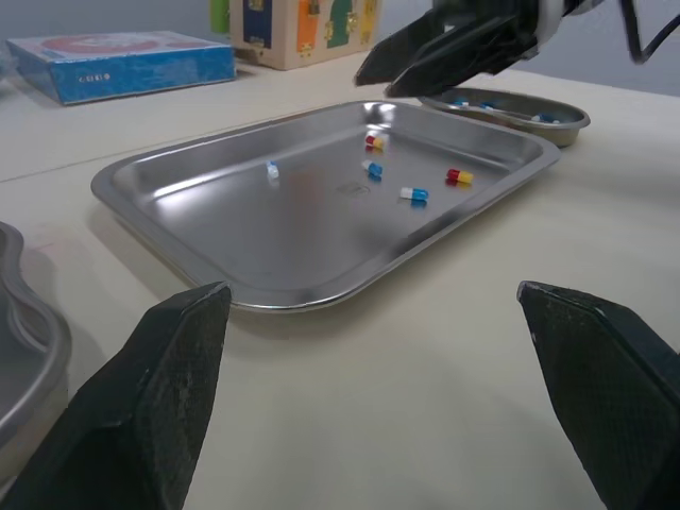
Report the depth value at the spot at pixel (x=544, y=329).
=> Its depth is about 0.092 m.
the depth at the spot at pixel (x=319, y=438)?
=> Approximately 0.146 m.
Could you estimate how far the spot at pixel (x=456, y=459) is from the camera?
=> Approximately 0.139 m.
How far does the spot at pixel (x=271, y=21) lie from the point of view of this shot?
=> Around 0.637 m.
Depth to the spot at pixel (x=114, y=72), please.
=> 0.483 m from the camera.
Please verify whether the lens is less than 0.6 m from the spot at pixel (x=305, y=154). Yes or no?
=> yes
